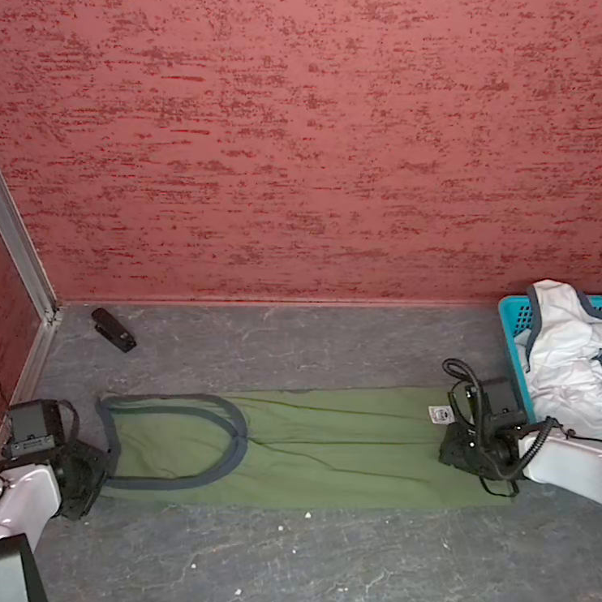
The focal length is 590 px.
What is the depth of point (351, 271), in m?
1.201
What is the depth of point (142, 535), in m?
0.919
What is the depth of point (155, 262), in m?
1.186
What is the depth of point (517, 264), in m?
1.191
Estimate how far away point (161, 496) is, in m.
0.934
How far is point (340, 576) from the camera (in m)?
0.882
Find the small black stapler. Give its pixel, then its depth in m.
(104, 321), 1.171 m
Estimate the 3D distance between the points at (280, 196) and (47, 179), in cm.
41.4
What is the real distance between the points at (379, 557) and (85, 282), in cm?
81.0
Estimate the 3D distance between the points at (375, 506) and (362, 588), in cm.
13.4
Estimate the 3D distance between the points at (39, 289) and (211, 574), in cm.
70.9
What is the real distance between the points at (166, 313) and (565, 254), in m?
0.820
